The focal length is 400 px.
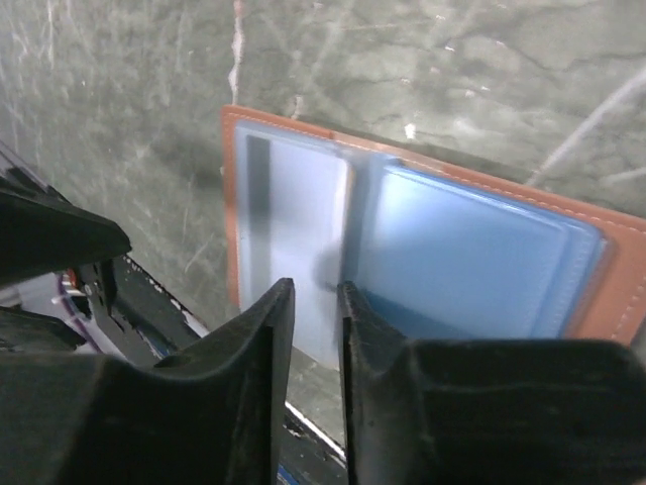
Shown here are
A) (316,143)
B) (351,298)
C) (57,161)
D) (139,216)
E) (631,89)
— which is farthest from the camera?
(57,161)

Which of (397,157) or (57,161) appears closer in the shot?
(397,157)

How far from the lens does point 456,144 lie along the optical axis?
0.383 ft

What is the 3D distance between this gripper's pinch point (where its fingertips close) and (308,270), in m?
0.02

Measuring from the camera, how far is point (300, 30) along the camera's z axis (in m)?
0.14

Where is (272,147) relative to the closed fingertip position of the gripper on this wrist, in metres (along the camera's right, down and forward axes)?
(-0.020, -0.054, 0.010)

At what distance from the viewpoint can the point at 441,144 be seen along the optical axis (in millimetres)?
119

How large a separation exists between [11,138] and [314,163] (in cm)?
41.1

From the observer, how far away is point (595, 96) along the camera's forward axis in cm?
9.2

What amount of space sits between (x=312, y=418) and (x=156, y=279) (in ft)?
0.49

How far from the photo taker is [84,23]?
0.23m

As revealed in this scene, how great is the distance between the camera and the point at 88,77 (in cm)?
25.0

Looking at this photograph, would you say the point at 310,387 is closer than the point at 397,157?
No

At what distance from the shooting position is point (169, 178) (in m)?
0.23

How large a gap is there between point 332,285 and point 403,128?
68 millimetres

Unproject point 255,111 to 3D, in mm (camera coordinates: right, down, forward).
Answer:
(-31, -53, 163)

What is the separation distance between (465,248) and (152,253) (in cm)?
22.4

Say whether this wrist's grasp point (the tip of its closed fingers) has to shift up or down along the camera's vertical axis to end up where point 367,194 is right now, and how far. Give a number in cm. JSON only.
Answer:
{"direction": "up", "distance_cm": 3.2}

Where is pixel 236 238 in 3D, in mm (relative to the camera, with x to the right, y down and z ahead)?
(-47, 0, 198)

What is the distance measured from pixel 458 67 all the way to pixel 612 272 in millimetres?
67

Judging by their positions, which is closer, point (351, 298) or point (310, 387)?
point (351, 298)

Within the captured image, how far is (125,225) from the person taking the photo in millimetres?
287

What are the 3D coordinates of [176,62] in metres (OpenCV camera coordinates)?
(-0.074, -0.085, 0.188)

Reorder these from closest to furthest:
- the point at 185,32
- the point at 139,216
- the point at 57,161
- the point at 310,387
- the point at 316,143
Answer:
the point at 316,143 < the point at 185,32 < the point at 310,387 < the point at 139,216 < the point at 57,161

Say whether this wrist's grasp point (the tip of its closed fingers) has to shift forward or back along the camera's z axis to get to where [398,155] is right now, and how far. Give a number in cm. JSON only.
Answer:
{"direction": "back", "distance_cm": 2.1}

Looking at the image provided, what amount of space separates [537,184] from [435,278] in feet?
0.14

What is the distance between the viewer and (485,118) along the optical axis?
4.30 inches
